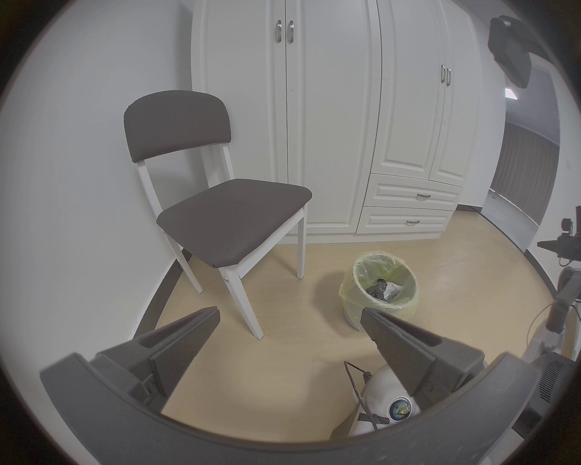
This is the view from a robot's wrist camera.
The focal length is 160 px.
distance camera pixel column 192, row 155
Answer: about 0.818 meters
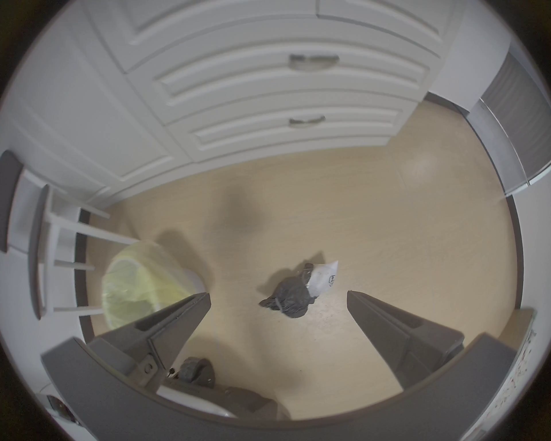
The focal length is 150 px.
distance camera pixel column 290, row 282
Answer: about 0.361 meters
